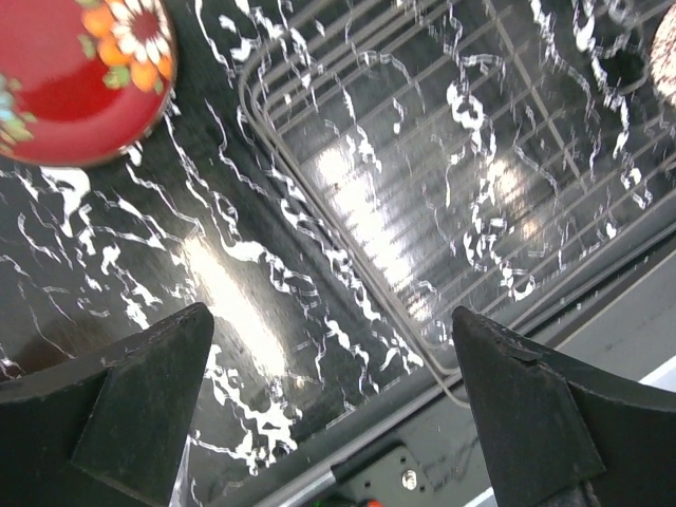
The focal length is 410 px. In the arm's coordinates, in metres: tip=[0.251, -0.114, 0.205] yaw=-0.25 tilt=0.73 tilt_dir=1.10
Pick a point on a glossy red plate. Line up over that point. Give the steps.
Glossy red plate: at (88, 66)
Going straight down, the gripper lands at: (289, 243)
Offset right in the picture ~ -0.140 m
Offset up in the picture ~ 0.126 m
Picture right, in the arm's axes = (cos(yaw), sin(yaw)) = (cos(-0.25), sin(-0.25)) = (0.969, -0.247)
Picture up, in the arm's axes = (-sin(yaw), cos(yaw)) = (0.247, 0.969)
Move = offset right * picture right + offset up * picture up = -0.140 * (0.969, -0.247) + 0.126 * (0.247, 0.969) = (-0.105, 0.157) m
New position = tip + move = (0.251, -0.114) + (-0.105, 0.157) = (0.146, 0.043) m
Distance to move = sqrt((-0.105)**2 + 0.157**2) = 0.189 m
Lined up already (within 0.02 m)? 0.189 >= 0.02, so no
